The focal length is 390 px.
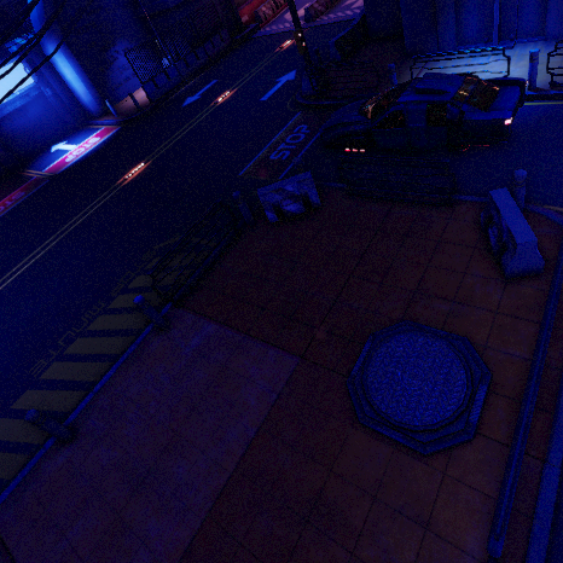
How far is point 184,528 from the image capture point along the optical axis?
6222mm

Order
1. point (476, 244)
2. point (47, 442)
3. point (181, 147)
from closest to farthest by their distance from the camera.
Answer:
point (476, 244) → point (47, 442) → point (181, 147)

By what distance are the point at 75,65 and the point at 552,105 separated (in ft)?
78.0

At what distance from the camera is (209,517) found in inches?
244

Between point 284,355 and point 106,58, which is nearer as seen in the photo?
point 284,355

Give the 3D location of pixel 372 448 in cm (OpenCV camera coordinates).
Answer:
(135, 243, 598)

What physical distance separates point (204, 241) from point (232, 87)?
1220 cm

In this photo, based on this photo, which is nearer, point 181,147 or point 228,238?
point 228,238

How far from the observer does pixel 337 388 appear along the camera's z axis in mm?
6756

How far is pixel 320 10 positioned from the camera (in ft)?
75.2

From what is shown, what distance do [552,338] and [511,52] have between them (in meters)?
10.9

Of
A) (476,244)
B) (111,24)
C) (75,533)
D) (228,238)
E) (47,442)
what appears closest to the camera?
(75,533)

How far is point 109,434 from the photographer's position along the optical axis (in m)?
7.78

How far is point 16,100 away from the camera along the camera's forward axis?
21945 mm

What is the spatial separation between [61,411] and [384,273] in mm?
7594

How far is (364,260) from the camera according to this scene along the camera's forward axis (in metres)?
8.37

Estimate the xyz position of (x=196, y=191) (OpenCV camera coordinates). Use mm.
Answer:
(-2975, -3193, 13316)

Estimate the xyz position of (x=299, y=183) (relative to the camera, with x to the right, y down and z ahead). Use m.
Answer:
(0.45, -2.55, 9.68)

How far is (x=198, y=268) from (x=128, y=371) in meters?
2.94

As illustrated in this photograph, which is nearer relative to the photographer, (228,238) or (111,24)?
(228,238)

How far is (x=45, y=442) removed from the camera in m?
8.45

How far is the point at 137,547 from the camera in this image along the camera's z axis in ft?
20.6

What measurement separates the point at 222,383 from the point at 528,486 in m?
4.95
